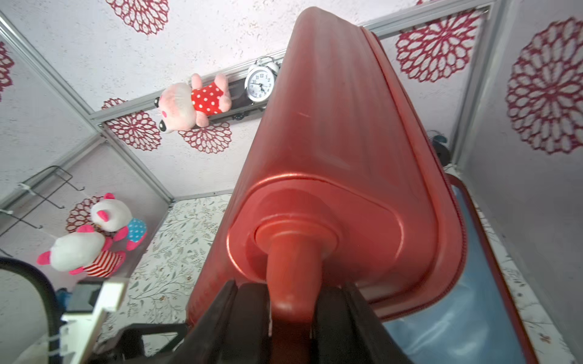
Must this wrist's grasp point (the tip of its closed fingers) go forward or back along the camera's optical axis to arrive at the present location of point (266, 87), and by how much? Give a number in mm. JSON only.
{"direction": "forward", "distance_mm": 415}

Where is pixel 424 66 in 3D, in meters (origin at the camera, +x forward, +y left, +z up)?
(0.523, -0.350, 0.271)

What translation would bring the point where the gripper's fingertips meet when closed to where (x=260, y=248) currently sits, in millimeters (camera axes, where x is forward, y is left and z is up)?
(0, 14, 21)

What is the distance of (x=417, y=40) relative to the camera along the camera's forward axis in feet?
1.60

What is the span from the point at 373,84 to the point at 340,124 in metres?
0.07

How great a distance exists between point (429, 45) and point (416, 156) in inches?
21.30

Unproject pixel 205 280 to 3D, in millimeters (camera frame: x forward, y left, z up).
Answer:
(140, 57, -64)

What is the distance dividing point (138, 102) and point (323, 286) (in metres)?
0.83

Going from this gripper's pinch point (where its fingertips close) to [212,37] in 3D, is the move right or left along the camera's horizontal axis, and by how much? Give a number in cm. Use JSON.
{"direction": "left", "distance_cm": 20.3}

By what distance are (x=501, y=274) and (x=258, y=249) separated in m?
0.55

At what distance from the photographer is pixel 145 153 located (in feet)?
2.71

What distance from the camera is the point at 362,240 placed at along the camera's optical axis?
93 mm

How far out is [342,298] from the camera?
0.08 metres

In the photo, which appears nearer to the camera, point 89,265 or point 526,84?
point 526,84

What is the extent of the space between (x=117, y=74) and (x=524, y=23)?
100.8cm

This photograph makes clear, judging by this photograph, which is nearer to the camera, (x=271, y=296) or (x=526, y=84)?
(x=271, y=296)

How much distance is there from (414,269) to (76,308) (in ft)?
1.10

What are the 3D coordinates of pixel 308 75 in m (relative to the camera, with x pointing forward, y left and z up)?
(0.145, -0.014, 0.069)

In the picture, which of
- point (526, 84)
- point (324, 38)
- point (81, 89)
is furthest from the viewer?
point (81, 89)

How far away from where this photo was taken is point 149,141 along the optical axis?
2.592 feet

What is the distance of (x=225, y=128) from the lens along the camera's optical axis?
0.72 meters

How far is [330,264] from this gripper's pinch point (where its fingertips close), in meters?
0.02

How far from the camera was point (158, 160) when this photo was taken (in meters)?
0.85

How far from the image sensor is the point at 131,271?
730mm

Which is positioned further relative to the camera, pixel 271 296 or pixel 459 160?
pixel 459 160

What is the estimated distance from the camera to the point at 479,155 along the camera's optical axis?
1.776 feet

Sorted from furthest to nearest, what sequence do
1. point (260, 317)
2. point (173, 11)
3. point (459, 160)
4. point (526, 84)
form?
point (459, 160) > point (173, 11) > point (526, 84) > point (260, 317)
